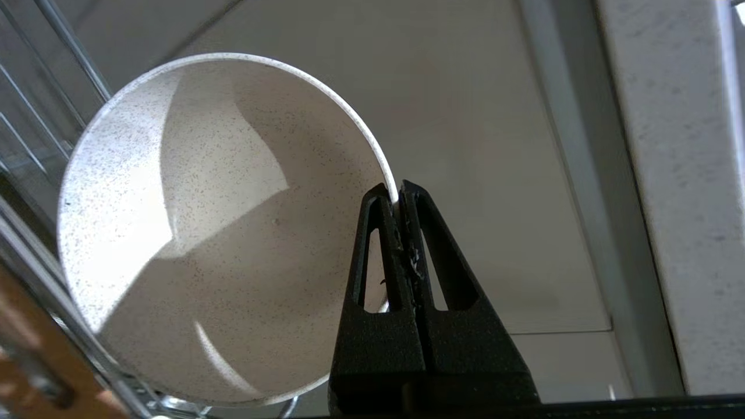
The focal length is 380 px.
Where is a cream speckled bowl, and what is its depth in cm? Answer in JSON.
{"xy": [221, 232], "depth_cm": 18.5}
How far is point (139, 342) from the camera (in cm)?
15.1
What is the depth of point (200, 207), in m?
0.181
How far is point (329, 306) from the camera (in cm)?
16.7
